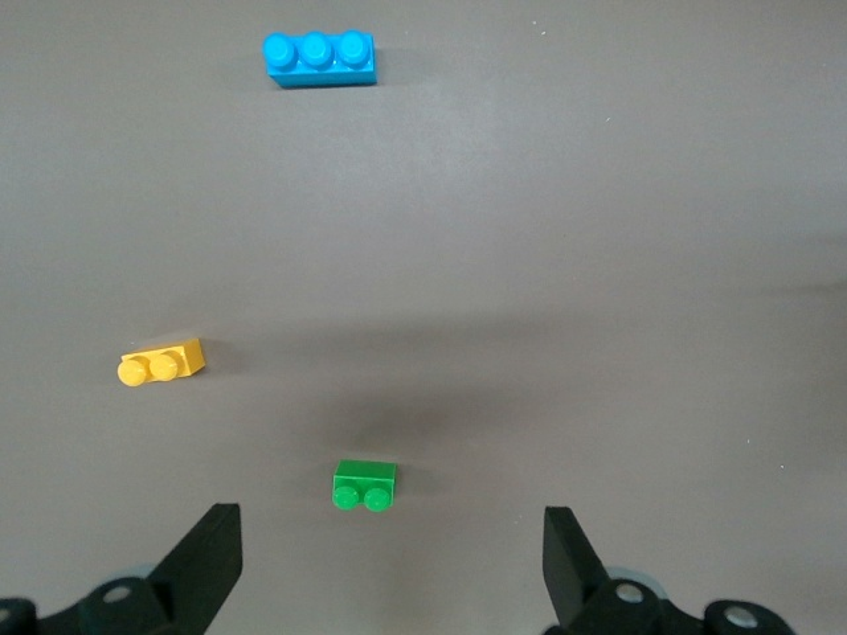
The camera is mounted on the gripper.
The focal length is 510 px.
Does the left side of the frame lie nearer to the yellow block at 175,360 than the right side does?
yes
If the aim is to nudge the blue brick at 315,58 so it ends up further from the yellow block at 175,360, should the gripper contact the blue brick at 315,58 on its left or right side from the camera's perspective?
left
